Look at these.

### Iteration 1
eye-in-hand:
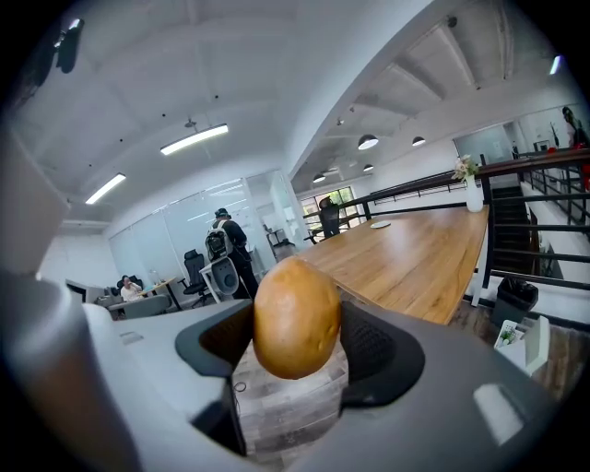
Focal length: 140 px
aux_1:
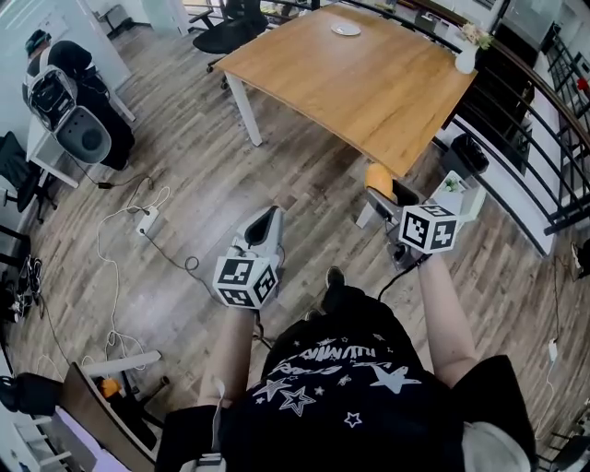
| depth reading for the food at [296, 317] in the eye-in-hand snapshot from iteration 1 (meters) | 0.08 |

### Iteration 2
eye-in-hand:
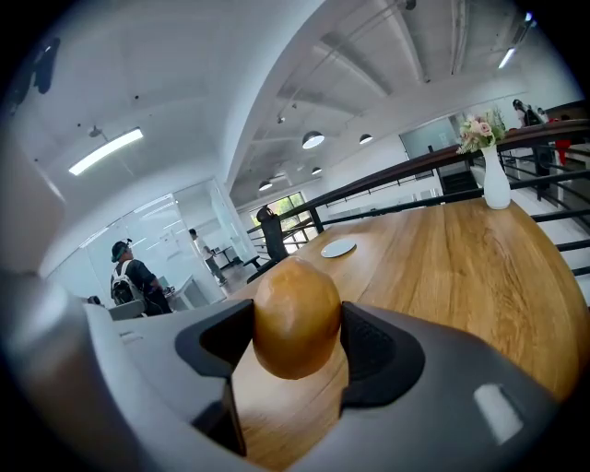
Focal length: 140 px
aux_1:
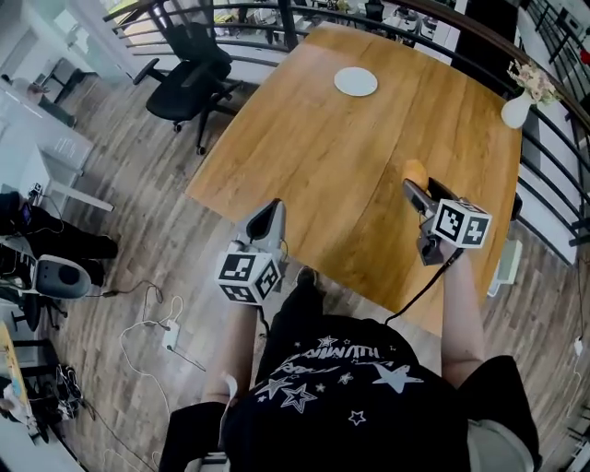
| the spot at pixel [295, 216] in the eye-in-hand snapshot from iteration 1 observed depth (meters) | 3.70 |
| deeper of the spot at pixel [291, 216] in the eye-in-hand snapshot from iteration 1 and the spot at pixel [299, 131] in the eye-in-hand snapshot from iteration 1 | spot at pixel [291, 216] in the eye-in-hand snapshot from iteration 1 |
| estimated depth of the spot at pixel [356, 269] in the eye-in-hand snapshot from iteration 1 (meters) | 0.55 |
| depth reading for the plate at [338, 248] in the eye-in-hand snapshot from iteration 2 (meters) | 0.59 |
